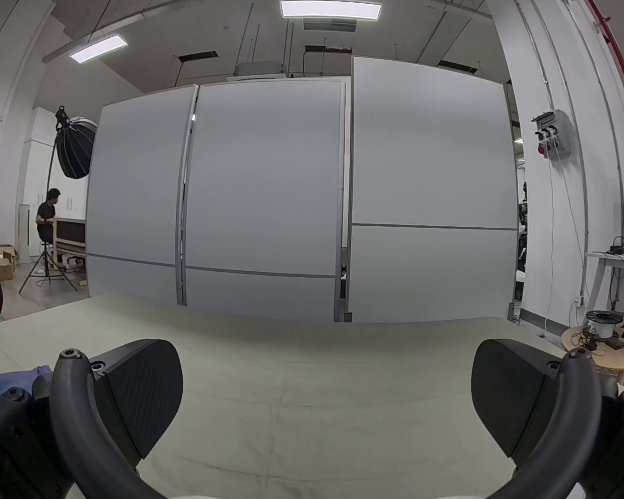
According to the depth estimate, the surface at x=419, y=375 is 2 ft from the camera.
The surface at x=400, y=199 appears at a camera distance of 5 ft.
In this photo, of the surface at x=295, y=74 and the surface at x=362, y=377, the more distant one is the surface at x=295, y=74.
